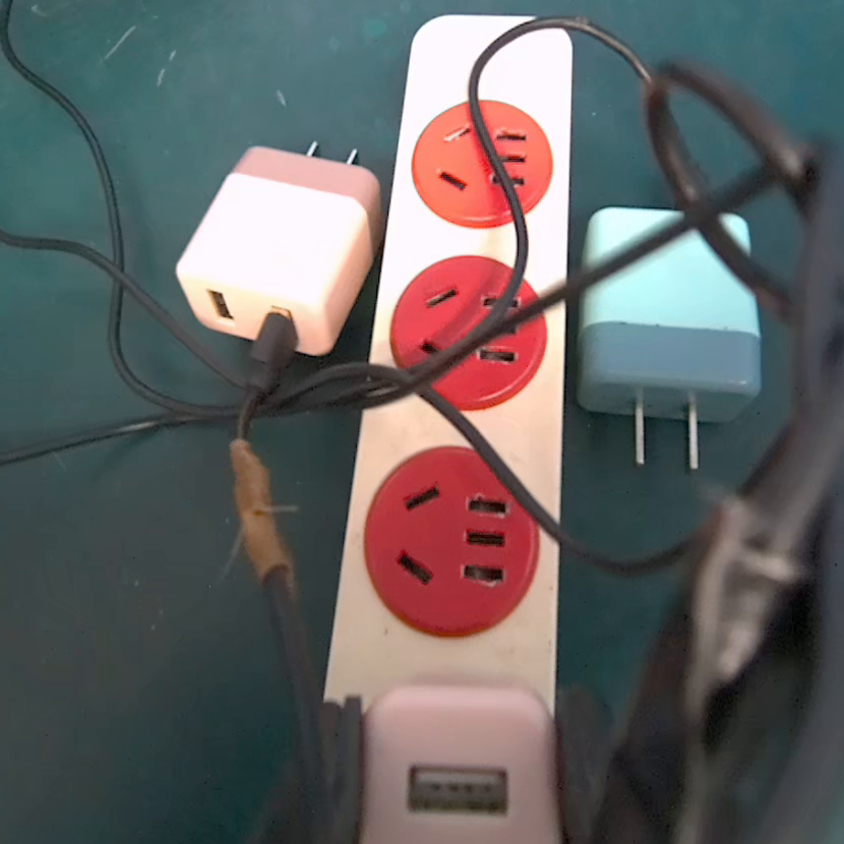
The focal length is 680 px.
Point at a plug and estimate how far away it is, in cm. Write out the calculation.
Location: (279, 252)
Opposite edges: (241, 335), (323, 158)
Apparent size = √((323 - 241)² + (335 - 158)²) = 195 px
True size ≈ 5.0 cm
Depth = focal length · true size / apparent size = 680 · 5.0 / 195 = 17.4 cm
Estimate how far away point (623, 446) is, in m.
0.183
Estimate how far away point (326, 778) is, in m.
0.081
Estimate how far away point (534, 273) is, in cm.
17.4
